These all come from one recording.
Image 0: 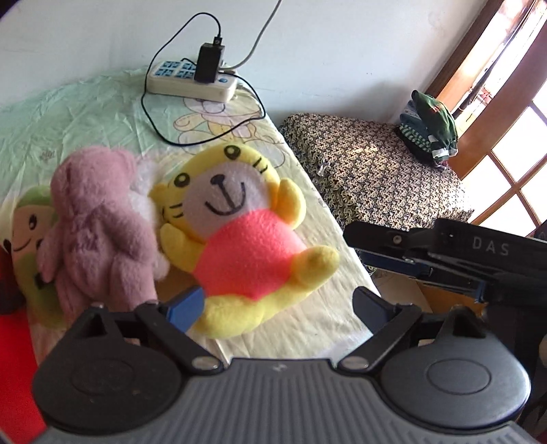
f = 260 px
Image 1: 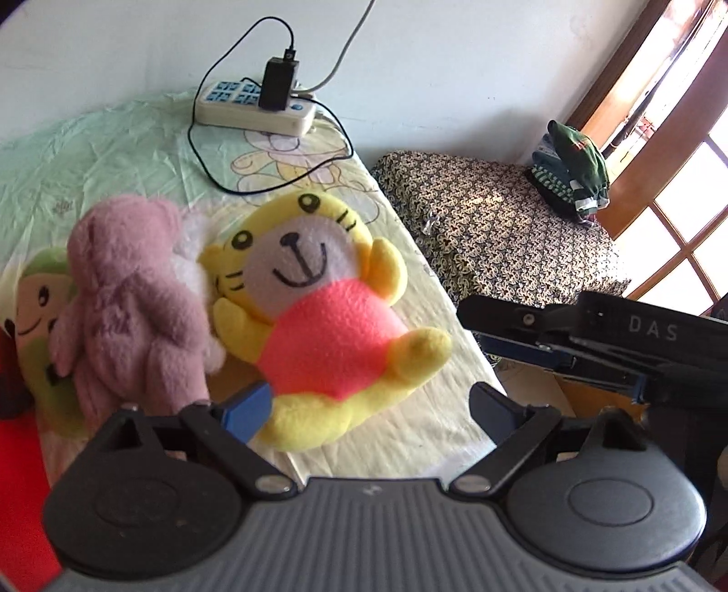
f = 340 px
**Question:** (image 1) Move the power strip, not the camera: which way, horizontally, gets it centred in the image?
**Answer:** right

